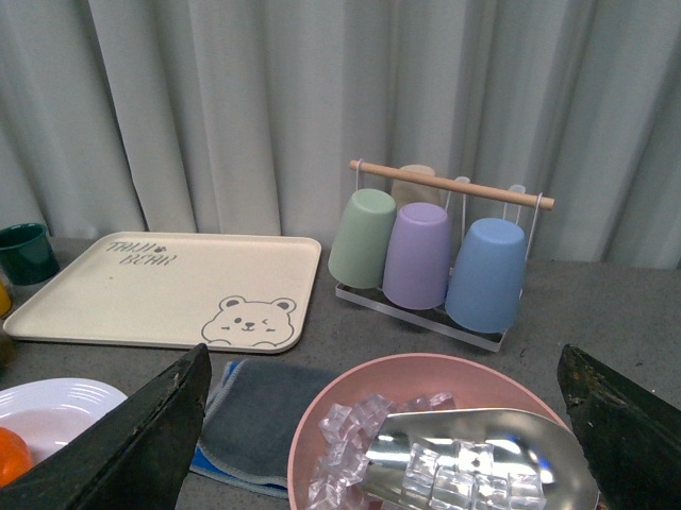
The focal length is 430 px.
Please report the distance between the fingertips and the grey cloth at x=259, y=403. No need to be exact. roughly 353 millimeters
Aligning with the pink bowl at x=402, y=376. Lateral correction? Vertical correction? No need to be exact. 44 millimeters right, 196 millimeters down
Robot self-check: advance 100 millimeters in gripper direction; still short of the pink bowl at x=402, y=376? yes
